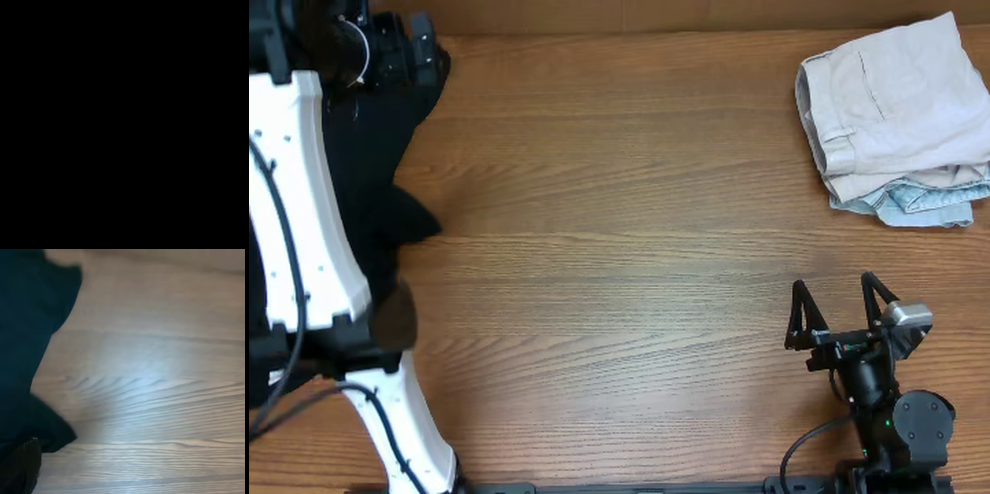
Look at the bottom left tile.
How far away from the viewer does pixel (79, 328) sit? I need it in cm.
Around 43.1 cm.
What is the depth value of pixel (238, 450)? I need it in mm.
442 mm or so.
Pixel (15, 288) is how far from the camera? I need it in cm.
Estimated at 40.1 cm.
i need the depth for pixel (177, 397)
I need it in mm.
Looks like 439 mm.
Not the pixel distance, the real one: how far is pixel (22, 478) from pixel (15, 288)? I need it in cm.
Just about 39.1 cm.
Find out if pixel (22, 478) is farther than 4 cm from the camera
yes
